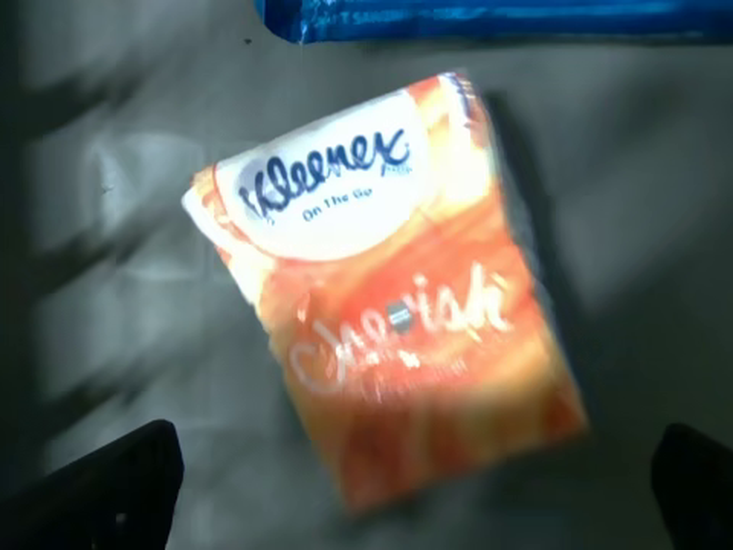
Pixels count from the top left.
the surface at [716, 71] camera distance = 9.9 cm
depth at the surface at [176, 176] = 11.3 cm
the surface at [718, 255] z-depth = 10.4 cm
the surface at [202, 504] depth from viewpoint = 12.4 cm
